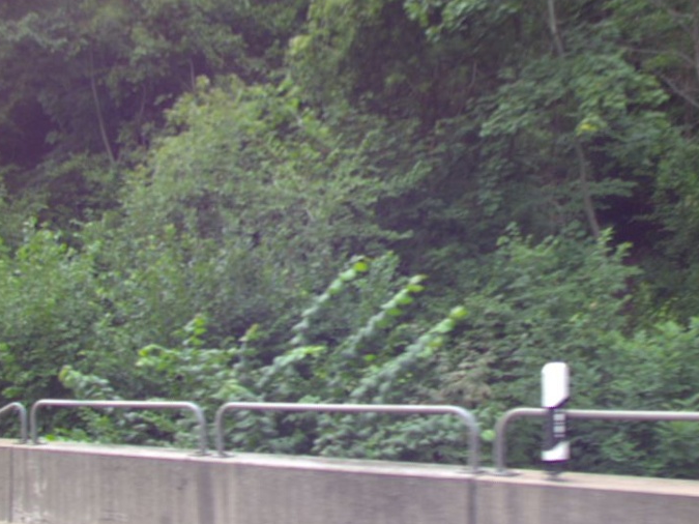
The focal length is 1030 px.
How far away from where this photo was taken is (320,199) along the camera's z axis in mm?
15527

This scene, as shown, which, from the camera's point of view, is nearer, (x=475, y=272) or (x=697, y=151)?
(x=475, y=272)

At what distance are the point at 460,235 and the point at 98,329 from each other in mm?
6365

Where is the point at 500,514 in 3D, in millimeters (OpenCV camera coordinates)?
(888, 1448, 6043)

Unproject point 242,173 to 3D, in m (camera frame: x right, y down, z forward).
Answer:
(-1.54, -1.21, 14.95)

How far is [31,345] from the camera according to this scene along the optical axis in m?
14.7

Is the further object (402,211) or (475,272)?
(402,211)

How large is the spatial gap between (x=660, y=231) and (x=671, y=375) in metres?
16.2

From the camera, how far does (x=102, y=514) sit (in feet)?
27.1

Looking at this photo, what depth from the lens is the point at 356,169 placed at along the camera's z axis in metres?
17.3

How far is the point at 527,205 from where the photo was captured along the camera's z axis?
63.4ft

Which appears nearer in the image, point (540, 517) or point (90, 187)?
point (540, 517)

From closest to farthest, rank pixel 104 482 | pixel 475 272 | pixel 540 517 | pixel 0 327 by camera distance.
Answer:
pixel 540 517
pixel 104 482
pixel 0 327
pixel 475 272

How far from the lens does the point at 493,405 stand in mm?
12977

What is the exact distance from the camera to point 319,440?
10.0 metres

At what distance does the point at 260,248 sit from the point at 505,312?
421 centimetres

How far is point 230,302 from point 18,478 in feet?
14.8

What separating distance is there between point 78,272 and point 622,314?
7.63m

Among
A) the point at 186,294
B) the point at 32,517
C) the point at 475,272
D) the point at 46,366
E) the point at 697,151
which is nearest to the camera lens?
the point at 32,517

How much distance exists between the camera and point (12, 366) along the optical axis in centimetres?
1463

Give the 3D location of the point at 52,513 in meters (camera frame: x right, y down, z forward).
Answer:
(-2.62, 2.14, 8.81)

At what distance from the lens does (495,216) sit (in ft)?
68.8

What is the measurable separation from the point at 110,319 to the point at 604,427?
7533 millimetres
